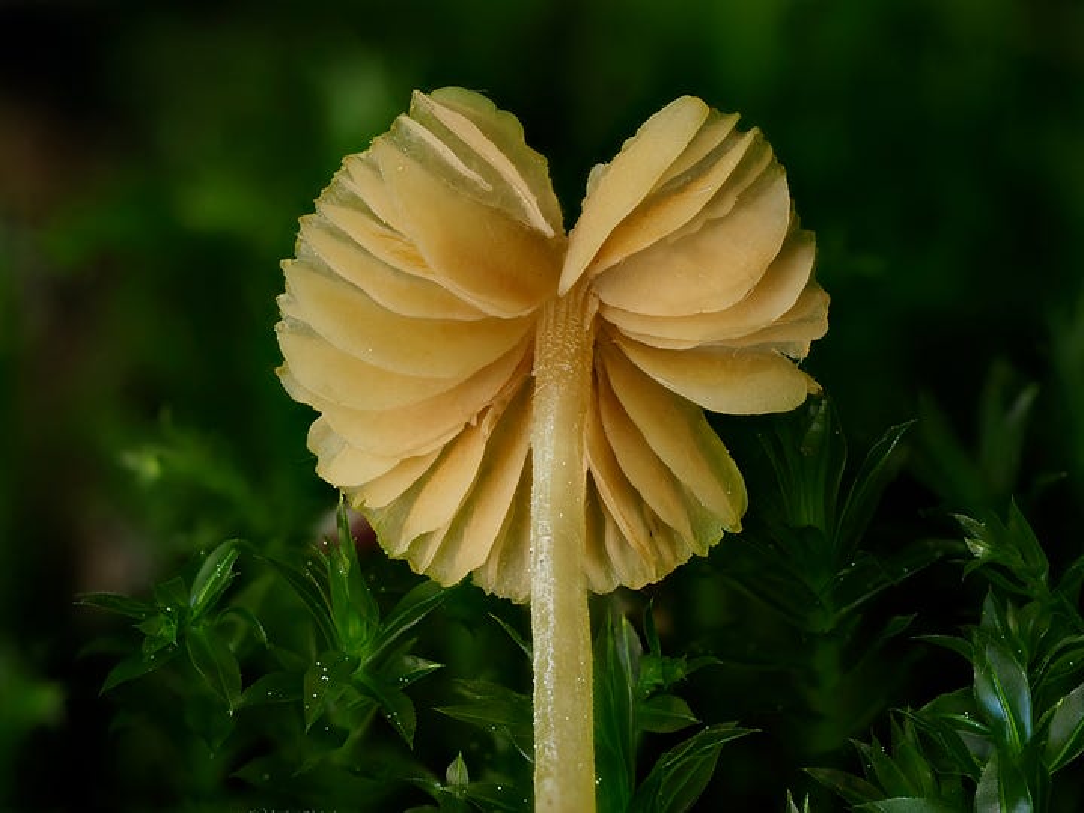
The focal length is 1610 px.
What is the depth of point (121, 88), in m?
0.057
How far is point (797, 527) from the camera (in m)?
0.049
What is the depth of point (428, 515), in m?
0.045
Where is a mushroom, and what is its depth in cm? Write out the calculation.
Position in the image: (547, 365)
Opposite edges: (517, 124), (541, 804)
Size in pixels = √((541 - 517)² + (804 - 124)²) = 680 px
Physical size ≈ 1.8 cm
Distance from the camera = focal length × physical size / size in pixels = 1610 × 1.8 / 680 = 4.3 cm
